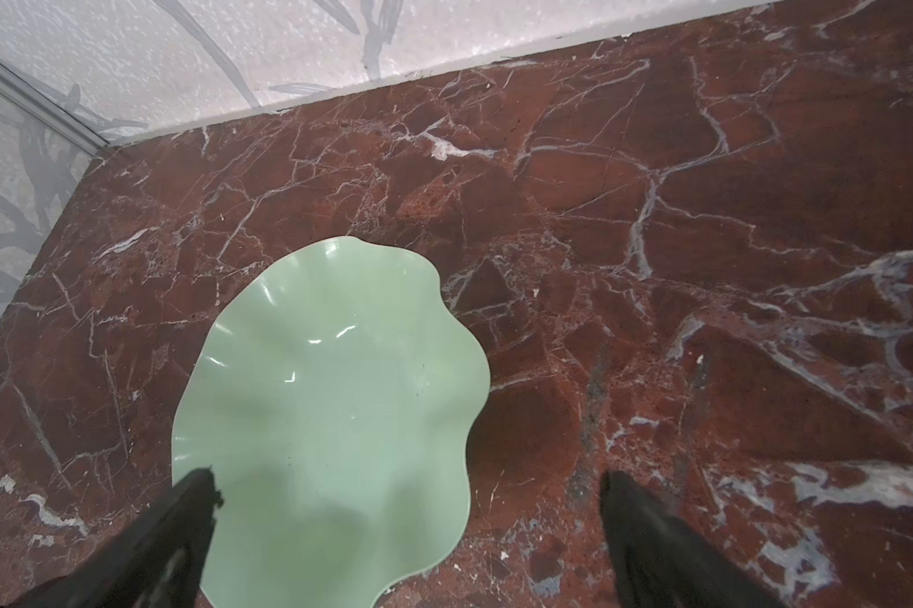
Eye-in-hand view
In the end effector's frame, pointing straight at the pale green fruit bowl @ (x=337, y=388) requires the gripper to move down.
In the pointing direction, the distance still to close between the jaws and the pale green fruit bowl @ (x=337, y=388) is 17.4 centimeters.
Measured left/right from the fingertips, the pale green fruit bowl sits 4.8 centimeters to the left.
